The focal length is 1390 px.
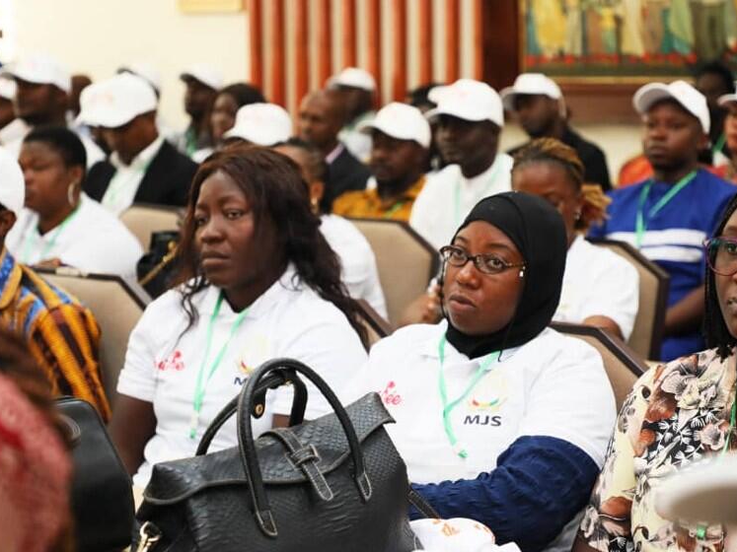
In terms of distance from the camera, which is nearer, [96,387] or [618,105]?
[96,387]

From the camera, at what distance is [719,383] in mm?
2459

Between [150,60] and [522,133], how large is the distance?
11.1 ft

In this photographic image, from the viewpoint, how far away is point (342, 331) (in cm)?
355

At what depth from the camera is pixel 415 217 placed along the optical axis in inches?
239

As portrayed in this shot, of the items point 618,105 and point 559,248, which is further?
point 618,105

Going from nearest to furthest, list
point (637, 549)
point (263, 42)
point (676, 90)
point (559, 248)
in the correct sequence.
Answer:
point (637, 549)
point (559, 248)
point (676, 90)
point (263, 42)

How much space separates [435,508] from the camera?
2.77 metres

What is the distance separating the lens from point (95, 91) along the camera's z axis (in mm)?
7320

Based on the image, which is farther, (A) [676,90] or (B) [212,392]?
(A) [676,90]

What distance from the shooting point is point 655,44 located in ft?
28.2

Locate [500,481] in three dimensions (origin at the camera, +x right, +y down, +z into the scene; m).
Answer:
(0.26, 0.41, 2.76)

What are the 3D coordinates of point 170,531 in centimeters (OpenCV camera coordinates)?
(-30, 39, 213)

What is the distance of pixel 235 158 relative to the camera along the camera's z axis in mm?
3685

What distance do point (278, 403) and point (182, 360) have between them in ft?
1.17

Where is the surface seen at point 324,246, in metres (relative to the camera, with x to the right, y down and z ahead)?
(-0.12, -0.08, 3.71)

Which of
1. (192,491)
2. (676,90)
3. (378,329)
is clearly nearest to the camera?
(192,491)

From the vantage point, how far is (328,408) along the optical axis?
129 inches

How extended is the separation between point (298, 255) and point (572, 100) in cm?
554

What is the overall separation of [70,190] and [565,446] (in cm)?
329

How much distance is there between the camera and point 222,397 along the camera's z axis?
11.4ft

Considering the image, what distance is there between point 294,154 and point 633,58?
139 inches

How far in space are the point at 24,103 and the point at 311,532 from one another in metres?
6.29
